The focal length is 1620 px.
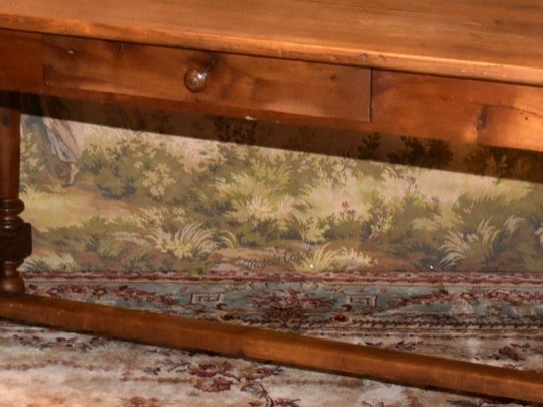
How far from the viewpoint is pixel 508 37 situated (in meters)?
2.99

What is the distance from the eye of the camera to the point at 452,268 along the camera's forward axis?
14.8 feet

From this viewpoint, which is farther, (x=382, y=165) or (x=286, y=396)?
(x=382, y=165)

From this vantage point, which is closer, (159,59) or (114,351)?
(159,59)

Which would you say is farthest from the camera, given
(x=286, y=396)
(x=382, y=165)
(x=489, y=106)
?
(x=382, y=165)

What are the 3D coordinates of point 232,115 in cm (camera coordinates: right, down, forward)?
(-8, -17, 310)

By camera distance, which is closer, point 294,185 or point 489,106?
point 489,106

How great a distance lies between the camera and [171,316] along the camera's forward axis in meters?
3.78

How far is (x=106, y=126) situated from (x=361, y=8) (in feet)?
4.79

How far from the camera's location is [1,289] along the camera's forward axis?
166 inches

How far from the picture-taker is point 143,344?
13.1ft

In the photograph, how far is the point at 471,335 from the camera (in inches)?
162

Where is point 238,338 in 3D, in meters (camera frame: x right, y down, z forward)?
(-0.08, 0.31, 3.66)

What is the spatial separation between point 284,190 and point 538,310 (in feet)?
2.57

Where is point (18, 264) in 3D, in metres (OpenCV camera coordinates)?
(-0.69, 0.17, 4.40)

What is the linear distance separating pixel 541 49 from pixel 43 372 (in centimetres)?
156

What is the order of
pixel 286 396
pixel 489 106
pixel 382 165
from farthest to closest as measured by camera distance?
1. pixel 382 165
2. pixel 286 396
3. pixel 489 106

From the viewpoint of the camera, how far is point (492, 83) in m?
2.89

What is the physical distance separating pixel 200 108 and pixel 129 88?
149 millimetres

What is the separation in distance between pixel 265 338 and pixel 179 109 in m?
0.70

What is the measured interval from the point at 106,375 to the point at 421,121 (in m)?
1.25

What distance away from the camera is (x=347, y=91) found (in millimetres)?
2997

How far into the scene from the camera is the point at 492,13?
317 centimetres
